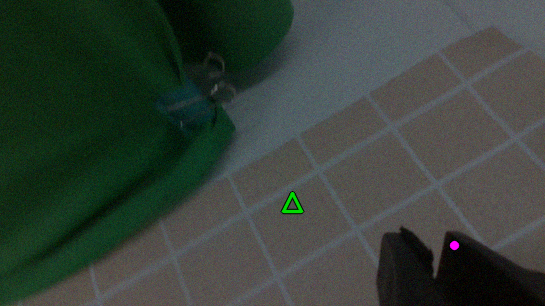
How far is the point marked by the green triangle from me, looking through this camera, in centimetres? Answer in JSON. {"result_cm": 21.4}
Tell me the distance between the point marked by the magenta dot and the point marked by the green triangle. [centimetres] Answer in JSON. {"result_cm": 12.0}
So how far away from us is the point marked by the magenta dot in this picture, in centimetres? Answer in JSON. {"result_cm": 10.0}
